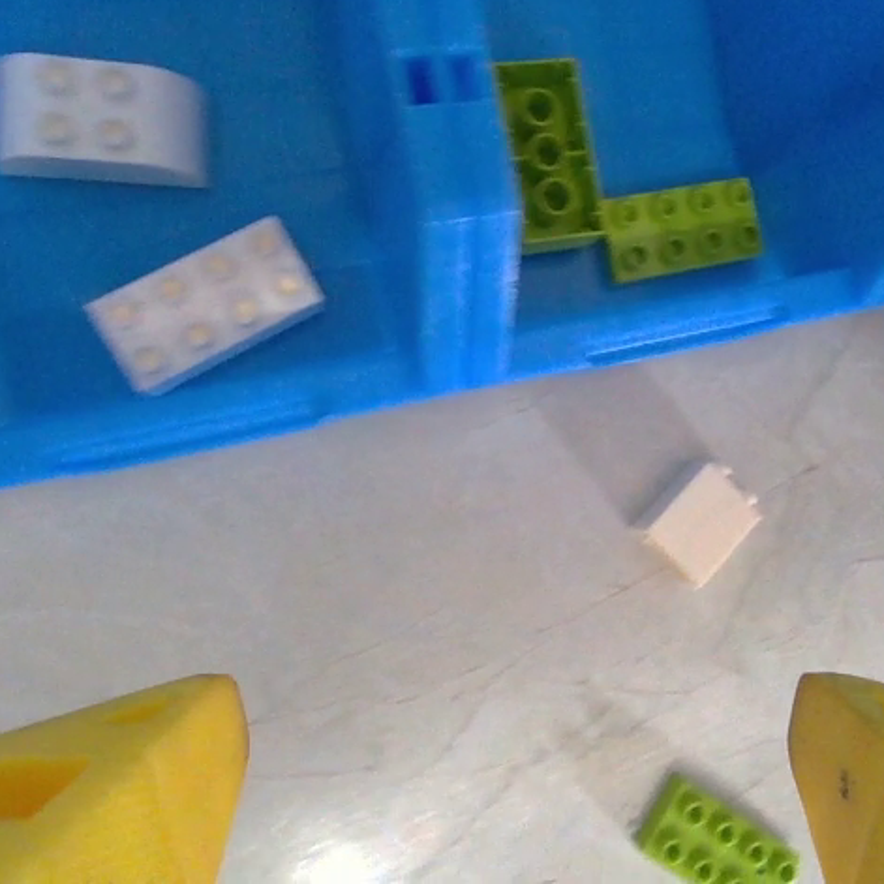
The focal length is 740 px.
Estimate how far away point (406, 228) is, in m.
0.187
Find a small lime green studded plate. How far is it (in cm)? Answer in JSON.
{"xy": [717, 836], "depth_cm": 28.2}
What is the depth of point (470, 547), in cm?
27.5
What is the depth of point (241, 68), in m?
0.257
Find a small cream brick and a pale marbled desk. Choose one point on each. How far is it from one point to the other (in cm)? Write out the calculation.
Small cream brick: at (699, 524), depth ~ 28.1 cm
Pale marbled desk: at (297, 605), depth ~ 26.0 cm
Offset in the image plane ~ 14.9 cm
Depth offset = 28.1 - 26.0 = 2.1 cm
Straight-line distance = sqrt(offset in the image plane**2 + depth offset**2) = sqrt(14.9**2 + 2.1**2) = 15.0 cm
